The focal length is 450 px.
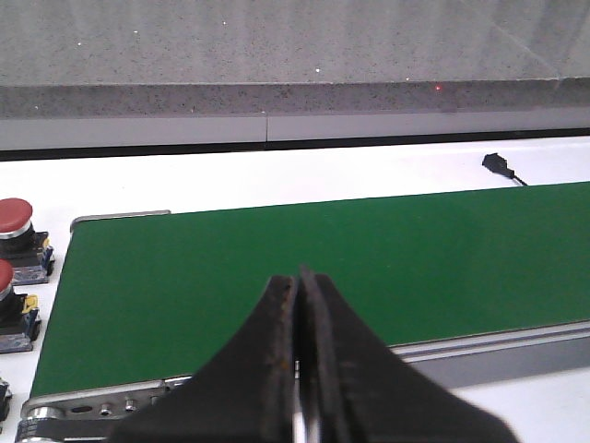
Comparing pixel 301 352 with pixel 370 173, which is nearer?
pixel 301 352

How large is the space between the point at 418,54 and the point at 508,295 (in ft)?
1.216

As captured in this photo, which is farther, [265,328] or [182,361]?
[182,361]

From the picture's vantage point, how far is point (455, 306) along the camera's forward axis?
32.9 cm

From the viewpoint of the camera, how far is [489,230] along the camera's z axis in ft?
1.288

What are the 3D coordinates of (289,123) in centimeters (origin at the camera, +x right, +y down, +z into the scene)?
(-0.9, -9.8, 57.0)

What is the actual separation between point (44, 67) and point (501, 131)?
0.592m

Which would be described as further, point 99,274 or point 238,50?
point 238,50

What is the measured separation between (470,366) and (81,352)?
0.879 feet

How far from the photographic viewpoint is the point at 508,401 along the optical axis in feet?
1.140

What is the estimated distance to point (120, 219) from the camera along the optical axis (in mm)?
376

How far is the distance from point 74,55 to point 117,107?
0.091 metres

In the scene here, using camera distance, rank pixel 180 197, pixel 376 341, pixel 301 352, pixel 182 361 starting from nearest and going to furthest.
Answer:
pixel 376 341
pixel 301 352
pixel 182 361
pixel 180 197

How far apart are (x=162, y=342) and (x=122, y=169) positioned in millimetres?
299

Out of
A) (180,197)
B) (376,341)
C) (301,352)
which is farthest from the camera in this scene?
(180,197)

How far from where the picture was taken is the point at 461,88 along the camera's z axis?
565mm

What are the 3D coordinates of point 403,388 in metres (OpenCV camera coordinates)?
(0.016, 0.027, 0.066)

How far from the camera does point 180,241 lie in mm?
363

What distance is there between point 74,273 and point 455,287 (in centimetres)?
28.3

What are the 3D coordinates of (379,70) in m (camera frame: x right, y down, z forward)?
(0.103, -0.161, 0.559)

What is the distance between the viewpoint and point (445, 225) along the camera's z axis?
0.394 m

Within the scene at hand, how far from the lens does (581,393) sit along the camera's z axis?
1.168 feet

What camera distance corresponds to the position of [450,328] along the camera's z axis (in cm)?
31.5
